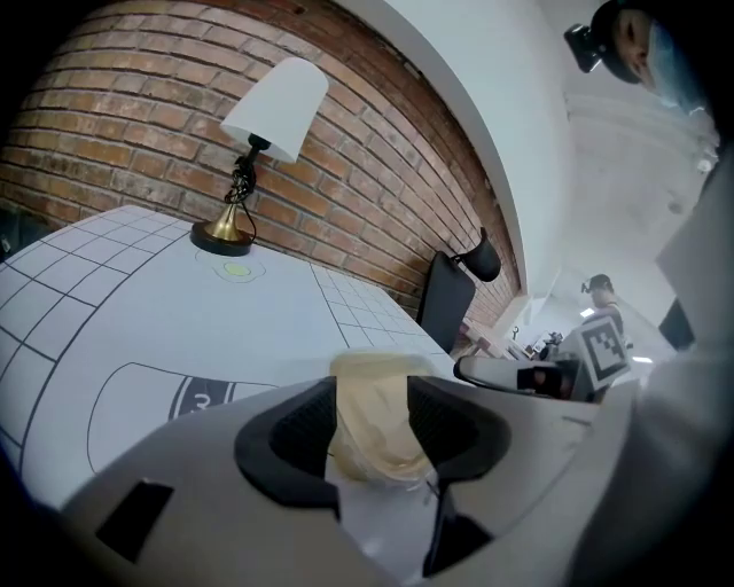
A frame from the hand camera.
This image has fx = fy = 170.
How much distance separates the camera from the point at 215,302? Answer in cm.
That's 17.5 centimeters.

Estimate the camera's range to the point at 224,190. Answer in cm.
I'd say 30.7 centimeters.

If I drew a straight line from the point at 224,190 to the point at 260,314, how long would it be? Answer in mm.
Somewhere around 354 millimeters.

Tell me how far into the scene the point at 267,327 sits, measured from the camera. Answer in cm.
Roughly 19.6 centimeters from the viewpoint.

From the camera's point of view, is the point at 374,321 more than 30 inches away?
nope

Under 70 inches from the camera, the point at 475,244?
yep

